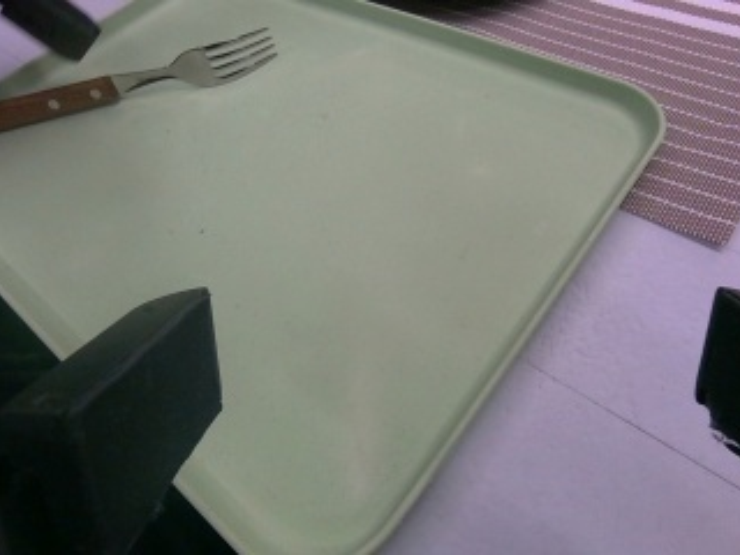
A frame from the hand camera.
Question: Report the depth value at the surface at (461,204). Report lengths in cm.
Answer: 23.6 cm

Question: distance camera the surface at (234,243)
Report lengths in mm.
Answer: 249 mm

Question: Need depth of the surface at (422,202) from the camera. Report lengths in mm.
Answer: 241 mm

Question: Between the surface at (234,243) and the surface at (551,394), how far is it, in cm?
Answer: 16.0 cm

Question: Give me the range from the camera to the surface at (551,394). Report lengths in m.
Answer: 0.182 m

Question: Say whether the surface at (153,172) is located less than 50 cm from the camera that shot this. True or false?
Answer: true

